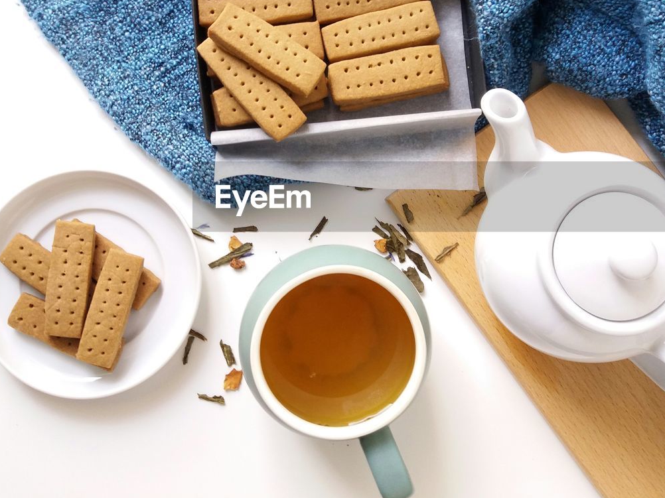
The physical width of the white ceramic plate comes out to 15 cm.
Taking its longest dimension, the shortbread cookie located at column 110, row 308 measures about 7 cm.
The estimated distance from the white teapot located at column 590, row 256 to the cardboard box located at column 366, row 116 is 20 cm.
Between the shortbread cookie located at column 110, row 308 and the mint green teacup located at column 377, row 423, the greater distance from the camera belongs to the shortbread cookie.
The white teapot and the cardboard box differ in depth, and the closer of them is the white teapot.
